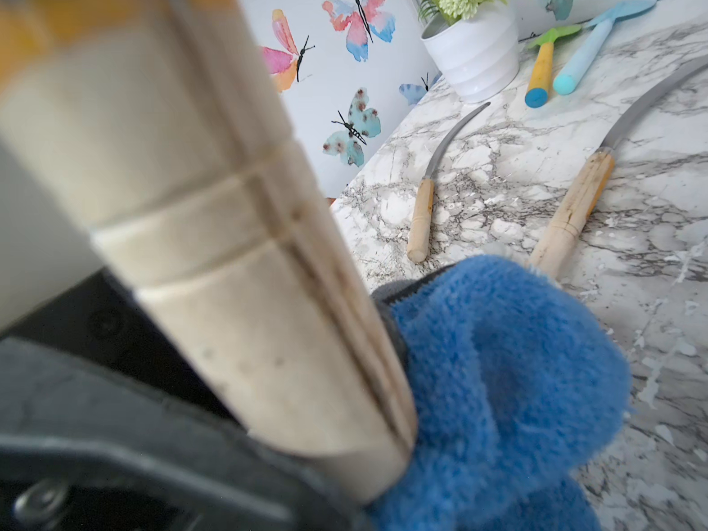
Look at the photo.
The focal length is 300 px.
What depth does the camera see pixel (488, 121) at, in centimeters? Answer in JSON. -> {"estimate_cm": 41.9}
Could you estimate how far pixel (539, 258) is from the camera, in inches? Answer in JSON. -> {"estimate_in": 8.9}
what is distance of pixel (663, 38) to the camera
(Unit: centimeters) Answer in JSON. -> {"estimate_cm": 29.9}
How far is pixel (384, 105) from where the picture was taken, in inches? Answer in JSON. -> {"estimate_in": 26.0}
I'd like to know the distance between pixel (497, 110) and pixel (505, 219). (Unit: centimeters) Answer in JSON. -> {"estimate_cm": 21.1}
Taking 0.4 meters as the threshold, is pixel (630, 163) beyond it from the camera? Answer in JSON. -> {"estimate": false}
